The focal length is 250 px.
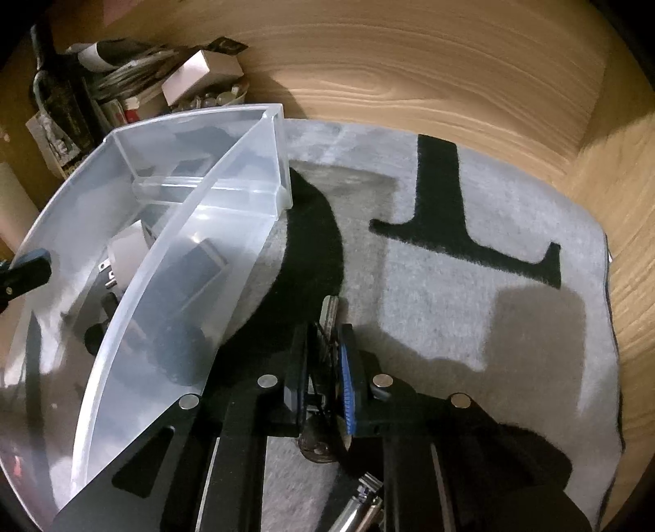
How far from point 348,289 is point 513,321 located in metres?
0.109

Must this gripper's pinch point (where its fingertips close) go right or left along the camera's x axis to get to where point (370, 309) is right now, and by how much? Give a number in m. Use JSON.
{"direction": "right", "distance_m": 0.025}

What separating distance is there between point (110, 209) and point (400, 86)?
0.312 meters

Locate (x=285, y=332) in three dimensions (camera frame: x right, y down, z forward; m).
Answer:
(-0.018, 0.032, 0.126)

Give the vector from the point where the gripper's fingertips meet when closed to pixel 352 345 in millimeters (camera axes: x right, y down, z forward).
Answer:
(11, -7, -32)

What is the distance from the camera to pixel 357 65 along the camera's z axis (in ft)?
0.666

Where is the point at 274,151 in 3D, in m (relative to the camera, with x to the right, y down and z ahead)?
(-0.026, -0.068, 0.129)

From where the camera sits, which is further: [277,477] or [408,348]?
[408,348]

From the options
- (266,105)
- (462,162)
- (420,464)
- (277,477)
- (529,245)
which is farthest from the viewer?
(462,162)

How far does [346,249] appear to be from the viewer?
0.152 metres

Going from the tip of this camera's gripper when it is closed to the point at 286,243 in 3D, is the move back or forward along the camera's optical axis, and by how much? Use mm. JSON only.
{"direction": "forward", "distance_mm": 26}

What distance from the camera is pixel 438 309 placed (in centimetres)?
12.9

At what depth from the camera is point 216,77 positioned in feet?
0.642

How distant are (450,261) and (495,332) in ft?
0.176

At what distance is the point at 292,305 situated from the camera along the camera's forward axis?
0.440 feet

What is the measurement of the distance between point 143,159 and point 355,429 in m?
0.230

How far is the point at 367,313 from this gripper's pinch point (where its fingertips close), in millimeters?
27

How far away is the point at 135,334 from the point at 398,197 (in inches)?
7.02

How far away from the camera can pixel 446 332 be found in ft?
0.401

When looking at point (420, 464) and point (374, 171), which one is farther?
point (374, 171)

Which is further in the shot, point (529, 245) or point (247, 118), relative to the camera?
point (529, 245)

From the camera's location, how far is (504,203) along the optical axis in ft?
0.558

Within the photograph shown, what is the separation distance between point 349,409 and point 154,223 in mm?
195

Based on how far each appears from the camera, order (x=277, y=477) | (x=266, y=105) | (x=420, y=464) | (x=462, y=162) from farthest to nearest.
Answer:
(x=462, y=162), (x=266, y=105), (x=277, y=477), (x=420, y=464)

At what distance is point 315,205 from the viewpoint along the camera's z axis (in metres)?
0.172

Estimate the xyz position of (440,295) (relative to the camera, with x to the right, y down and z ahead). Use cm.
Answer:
(6.9, 1.4, 13.4)

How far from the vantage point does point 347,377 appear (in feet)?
0.262
